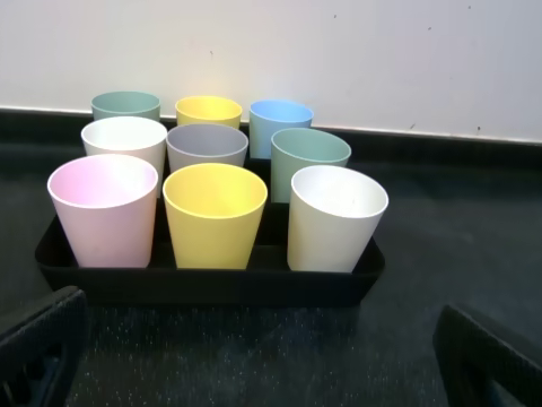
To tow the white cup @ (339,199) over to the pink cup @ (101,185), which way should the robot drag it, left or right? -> left
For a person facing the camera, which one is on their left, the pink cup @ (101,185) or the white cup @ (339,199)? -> the white cup
